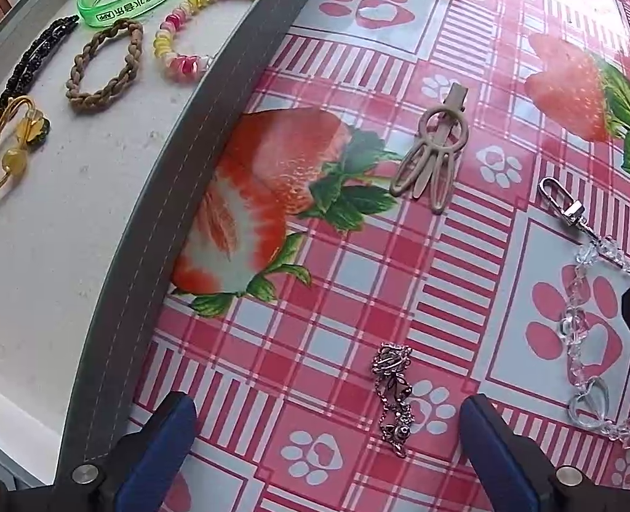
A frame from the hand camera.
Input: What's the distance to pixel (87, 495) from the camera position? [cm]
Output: 5.8 cm, roughly.
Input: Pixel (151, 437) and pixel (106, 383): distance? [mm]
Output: Somewhere around 28 mm.
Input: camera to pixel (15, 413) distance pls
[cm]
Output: I'd say 11.1 cm.
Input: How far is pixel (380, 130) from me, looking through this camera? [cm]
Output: 14.2 cm or so.
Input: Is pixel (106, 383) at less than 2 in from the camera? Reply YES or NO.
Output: NO
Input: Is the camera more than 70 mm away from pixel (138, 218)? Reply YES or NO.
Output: YES
